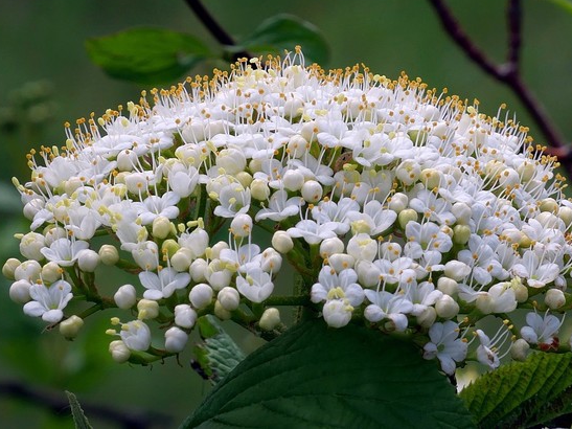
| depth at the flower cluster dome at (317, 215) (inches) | 8 |
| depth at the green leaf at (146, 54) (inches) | 11 |
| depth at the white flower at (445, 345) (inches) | 8 |
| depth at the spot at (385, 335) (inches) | 8 |
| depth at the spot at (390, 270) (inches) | 8 |
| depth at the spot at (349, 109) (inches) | 9 |
